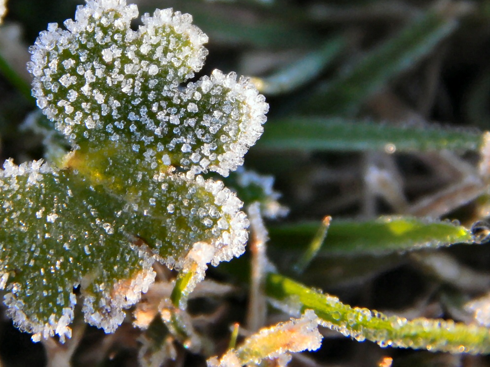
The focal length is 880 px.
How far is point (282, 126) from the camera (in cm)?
6.9
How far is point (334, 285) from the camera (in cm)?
6.5
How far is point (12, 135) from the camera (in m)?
0.066
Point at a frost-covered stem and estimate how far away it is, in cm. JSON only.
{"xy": [257, 269], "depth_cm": 6.0}
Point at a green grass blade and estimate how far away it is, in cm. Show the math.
Pixel: (361, 137)
Endpoints: (263, 135), (481, 139)
Size in pixels = √((481 - 263)² + (139 - 135)²) = 218 px
Actual size ≈ 1.7 cm
Distance from the camera = focal length · actual size / size in pixels = 880 · 1.7 / 218 = 6.9 cm
